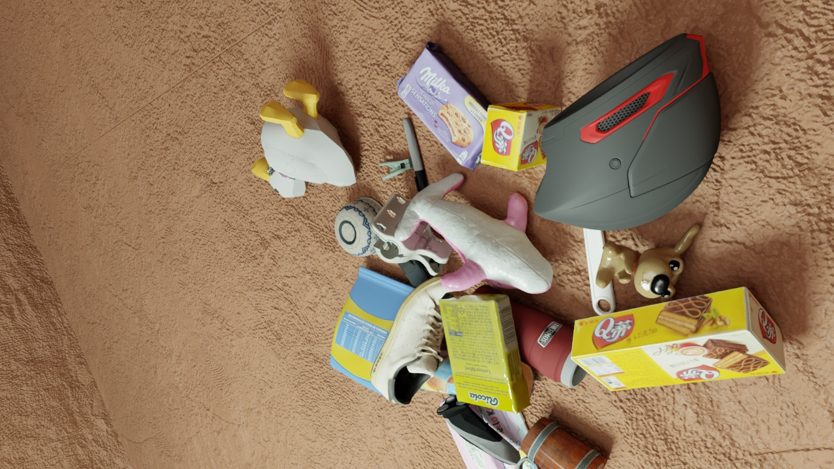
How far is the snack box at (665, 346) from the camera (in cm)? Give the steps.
Edges: (571, 351), (780, 329)
True size across the view: about 27.1 cm
Size in the image = sqrt((780 - 571)^2 + (351 - 329)^2) = 210 px
Focal length: about 600 px
Distance from the camera = focal length * true size / size in the image = 600 * 27.1 / 210 = 77.4 cm
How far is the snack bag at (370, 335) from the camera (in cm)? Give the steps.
Edges: (385, 276), (351, 378)
True size across the view: about 20.7 cm
Size in the image = sqrt((385 - 351)^2 + (378 - 276)^2) = 108 px
Distance from the camera = focal length * true size / size in the image = 600 * 20.7 / 108 = 115.0 cm
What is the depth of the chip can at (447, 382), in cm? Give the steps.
Edges: (428, 378), (533, 385)
True size across the view: about 18.1 cm
Size in the image = sqrt((533 - 428)^2 + (385 - 378)^2) = 105 px
Distance from the camera = focal length * true size / size in the image = 600 * 18.1 / 105 = 103.4 cm
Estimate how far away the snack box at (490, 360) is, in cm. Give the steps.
Edges: (474, 295), (496, 409)
True size across the view: about 17.8 cm
Size in the image = sqrt((496 - 474)^2 + (409 - 295)^2) = 116 px
Distance from the camera = focal length * true size / size in the image = 600 * 17.8 / 116 = 92.1 cm
